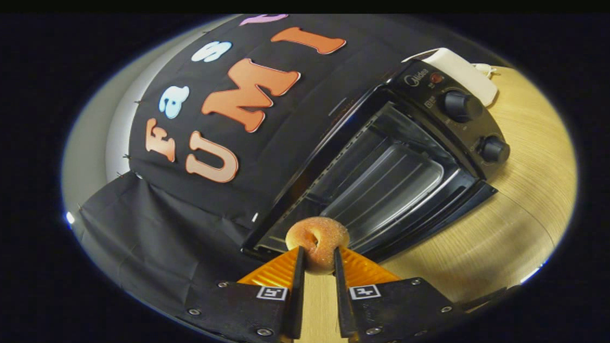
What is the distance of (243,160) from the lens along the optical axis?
2.312ft

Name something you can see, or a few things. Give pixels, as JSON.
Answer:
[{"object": "white cord", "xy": [483, 68]}]

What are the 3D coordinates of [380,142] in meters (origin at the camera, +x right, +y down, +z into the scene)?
(0.157, -0.074, 0.347)

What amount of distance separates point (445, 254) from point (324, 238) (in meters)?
0.164

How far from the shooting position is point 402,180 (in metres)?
0.229

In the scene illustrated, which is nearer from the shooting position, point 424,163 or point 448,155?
point 448,155

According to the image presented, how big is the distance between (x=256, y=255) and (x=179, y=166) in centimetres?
78.3

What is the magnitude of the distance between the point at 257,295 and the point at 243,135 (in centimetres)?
66.6

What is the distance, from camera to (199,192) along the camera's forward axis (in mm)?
821

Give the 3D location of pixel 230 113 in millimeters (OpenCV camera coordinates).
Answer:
(-282, -255, 600)

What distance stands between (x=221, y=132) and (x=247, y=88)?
0.226 meters

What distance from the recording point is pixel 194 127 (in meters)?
0.633

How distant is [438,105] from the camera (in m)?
0.117

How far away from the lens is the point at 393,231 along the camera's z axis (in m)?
0.209

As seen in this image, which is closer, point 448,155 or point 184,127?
point 448,155

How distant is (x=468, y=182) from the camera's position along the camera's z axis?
147mm

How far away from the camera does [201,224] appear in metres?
0.901

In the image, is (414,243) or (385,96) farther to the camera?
(414,243)
